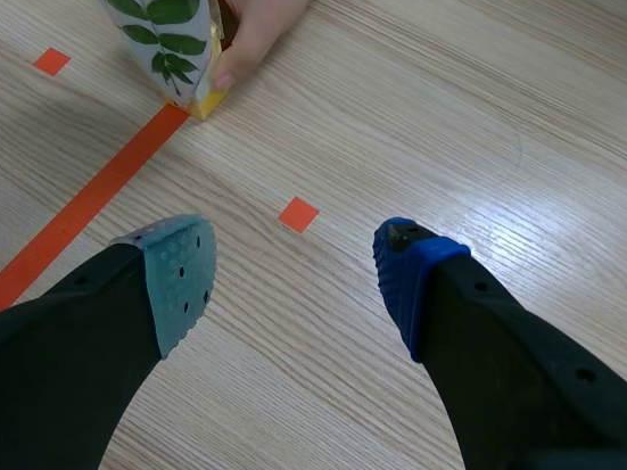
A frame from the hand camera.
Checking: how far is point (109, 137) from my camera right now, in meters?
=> ~0.308 meters.
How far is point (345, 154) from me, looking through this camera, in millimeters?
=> ~313 millimeters.
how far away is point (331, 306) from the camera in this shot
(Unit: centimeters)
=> ~27.5 centimeters.
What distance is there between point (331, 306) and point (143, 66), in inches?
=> ~7.4 inches.
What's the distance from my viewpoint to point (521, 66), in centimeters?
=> ~35.0 centimeters.
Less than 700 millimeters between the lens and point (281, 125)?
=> Yes.
